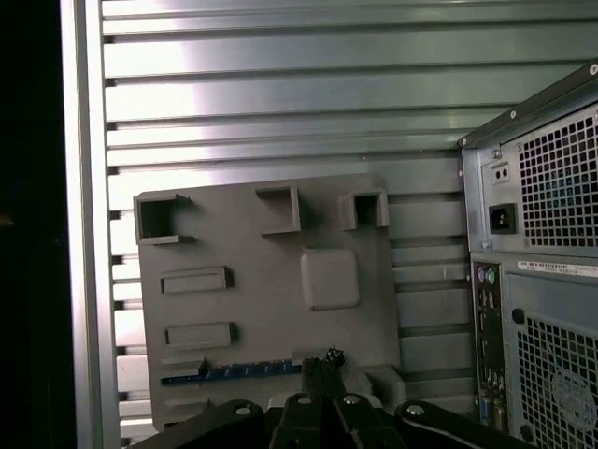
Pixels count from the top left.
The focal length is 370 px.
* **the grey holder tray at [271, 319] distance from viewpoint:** 31.9 cm
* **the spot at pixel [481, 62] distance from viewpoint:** 33.9 cm
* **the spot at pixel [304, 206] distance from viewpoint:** 32.4 cm
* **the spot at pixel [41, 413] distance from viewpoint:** 108.0 cm
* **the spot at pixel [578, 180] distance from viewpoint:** 21.7 cm
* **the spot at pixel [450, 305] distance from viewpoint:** 33.2 cm
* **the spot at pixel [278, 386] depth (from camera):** 31.7 cm
